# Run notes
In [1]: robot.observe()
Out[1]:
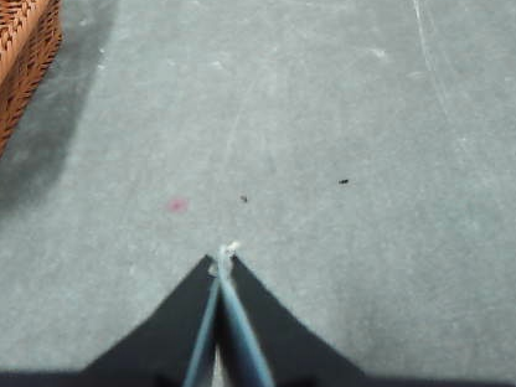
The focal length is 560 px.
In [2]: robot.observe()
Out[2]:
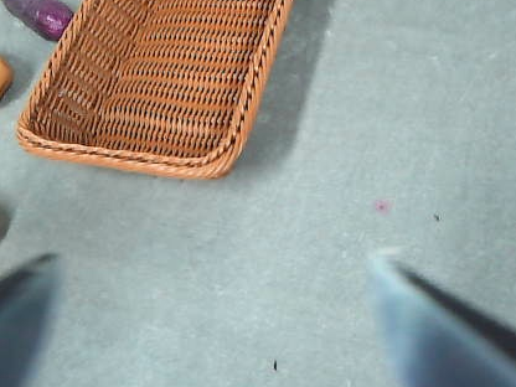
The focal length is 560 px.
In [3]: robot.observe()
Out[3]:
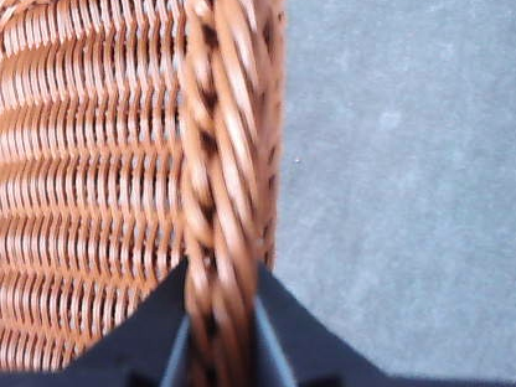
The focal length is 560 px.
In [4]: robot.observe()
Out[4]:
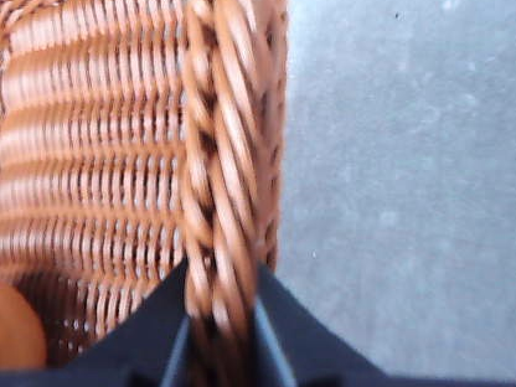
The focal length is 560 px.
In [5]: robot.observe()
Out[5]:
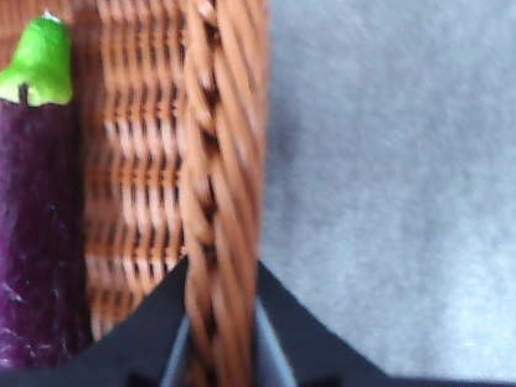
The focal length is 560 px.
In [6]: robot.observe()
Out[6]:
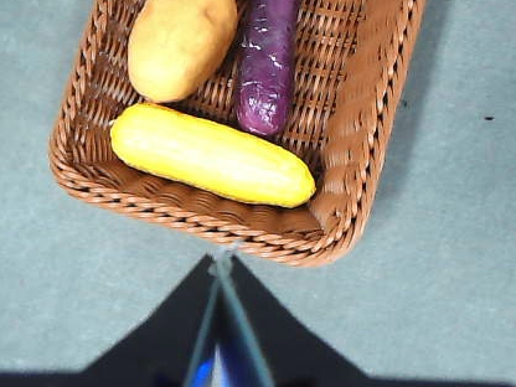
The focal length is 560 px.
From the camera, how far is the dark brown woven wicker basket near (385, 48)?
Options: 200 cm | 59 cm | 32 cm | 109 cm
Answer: 32 cm
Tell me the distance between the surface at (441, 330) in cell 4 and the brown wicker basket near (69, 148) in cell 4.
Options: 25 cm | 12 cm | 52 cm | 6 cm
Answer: 25 cm
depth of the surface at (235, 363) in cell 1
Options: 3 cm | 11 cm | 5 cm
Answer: 11 cm
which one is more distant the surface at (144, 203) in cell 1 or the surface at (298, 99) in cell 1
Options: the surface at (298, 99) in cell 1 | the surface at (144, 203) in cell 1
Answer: the surface at (298, 99) in cell 1
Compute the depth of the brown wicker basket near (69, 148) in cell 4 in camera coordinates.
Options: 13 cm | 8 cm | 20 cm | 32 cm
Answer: 20 cm
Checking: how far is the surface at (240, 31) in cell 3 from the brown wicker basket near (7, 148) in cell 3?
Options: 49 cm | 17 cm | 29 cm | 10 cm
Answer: 17 cm
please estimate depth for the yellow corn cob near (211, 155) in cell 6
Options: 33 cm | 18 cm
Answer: 33 cm
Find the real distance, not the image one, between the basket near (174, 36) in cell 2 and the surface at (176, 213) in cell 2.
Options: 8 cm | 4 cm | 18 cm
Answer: 18 cm
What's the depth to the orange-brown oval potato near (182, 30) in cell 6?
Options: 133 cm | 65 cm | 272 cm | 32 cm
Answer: 32 cm
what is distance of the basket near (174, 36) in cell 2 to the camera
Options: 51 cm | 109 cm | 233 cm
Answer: 51 cm
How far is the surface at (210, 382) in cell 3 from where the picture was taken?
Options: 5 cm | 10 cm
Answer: 10 cm
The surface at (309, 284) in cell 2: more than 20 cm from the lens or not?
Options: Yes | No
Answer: Yes
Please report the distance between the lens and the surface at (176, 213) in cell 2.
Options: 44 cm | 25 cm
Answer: 44 cm
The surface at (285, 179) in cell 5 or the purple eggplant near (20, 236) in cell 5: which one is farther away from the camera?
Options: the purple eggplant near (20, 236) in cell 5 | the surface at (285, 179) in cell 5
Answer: the surface at (285, 179) in cell 5
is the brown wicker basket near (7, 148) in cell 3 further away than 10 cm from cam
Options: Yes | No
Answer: Yes
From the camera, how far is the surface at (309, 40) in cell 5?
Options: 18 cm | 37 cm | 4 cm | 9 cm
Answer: 18 cm
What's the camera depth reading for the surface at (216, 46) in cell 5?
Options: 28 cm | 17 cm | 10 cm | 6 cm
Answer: 10 cm
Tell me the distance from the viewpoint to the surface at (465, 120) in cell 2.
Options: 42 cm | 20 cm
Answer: 42 cm
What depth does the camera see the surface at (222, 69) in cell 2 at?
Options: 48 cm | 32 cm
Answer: 48 cm
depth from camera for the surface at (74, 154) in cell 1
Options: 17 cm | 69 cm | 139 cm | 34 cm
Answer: 34 cm
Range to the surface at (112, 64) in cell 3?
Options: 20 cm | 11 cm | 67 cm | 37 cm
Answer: 20 cm
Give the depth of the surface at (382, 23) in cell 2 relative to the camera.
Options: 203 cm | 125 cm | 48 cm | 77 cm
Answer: 48 cm
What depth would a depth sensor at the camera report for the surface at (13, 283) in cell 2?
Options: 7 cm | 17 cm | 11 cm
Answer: 11 cm
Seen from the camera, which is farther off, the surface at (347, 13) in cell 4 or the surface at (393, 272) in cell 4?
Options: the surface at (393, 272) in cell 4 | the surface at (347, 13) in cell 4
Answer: the surface at (347, 13) in cell 4
